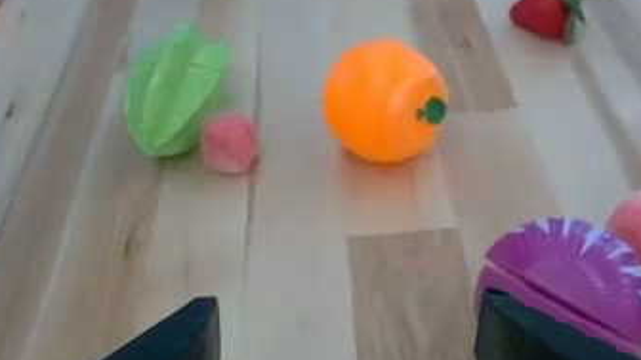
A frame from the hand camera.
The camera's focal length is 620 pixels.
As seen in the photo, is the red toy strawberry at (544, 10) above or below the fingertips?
above
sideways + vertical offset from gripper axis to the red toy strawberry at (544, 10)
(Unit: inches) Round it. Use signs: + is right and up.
[5, 2]
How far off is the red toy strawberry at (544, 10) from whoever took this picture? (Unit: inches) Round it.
13
